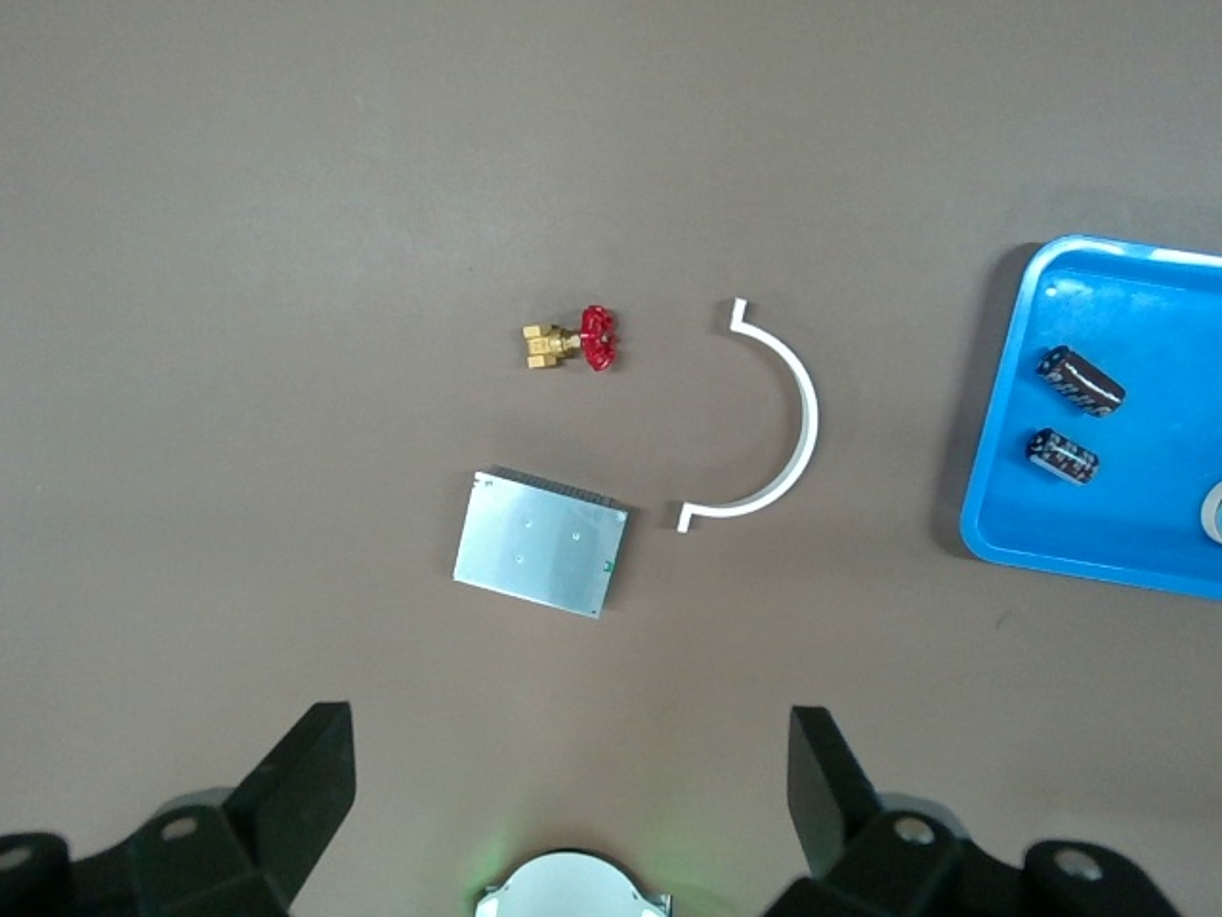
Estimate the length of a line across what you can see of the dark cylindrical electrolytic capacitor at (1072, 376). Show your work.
Actual size ≈ 6.7 cm
Opposite edges: (1045, 355), (1115, 408)
Size in pixels = √((1115 − 1045)² + (408 − 355)²) = 88 px
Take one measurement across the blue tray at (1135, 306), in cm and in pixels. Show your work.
Actual size ≈ 26.2 cm
Opposite edges: (1088, 576), (1141, 246)
Size in pixels = √((1141 − 1088)² + (576 − 246)²) = 334 px
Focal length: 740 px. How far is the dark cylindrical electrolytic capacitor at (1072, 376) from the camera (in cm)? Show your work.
Depth = focal length × actual size / size in pixels = 740 × 6.7 / 88 = 56.3 cm
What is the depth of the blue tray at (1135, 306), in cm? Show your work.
Depth = focal length × actual size / size in pixels = 740 × 26.2 / 334 = 58.0 cm
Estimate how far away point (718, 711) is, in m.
0.684
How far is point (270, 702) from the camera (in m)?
0.710
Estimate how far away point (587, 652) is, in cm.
67.9
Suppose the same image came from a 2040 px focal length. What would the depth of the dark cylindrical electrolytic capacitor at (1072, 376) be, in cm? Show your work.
Depth = focal length × actual size / size in pixels = 2040 × 6.7 / 88 = 155.3 cm
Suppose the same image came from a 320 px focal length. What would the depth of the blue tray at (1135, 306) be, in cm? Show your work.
Depth = focal length × actual size / size in pixels = 320 × 26.2 / 334 = 25.1 cm
